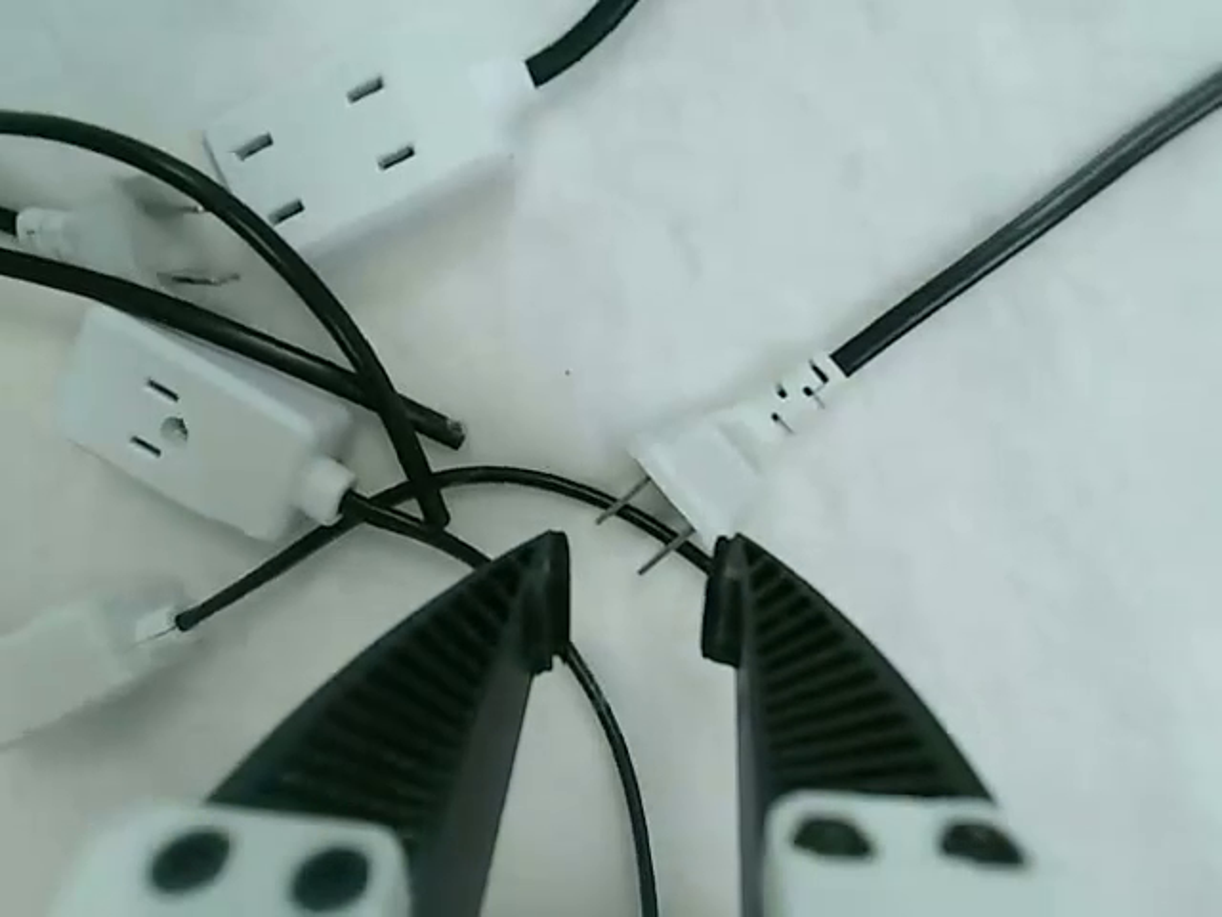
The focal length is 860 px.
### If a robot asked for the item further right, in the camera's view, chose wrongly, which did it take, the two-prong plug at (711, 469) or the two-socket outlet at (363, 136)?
the two-socket outlet

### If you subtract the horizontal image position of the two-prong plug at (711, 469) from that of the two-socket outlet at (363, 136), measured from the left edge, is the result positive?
no

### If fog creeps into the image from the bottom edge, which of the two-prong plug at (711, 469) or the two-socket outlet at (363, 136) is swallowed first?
the two-prong plug

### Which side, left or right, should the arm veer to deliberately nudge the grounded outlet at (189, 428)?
left

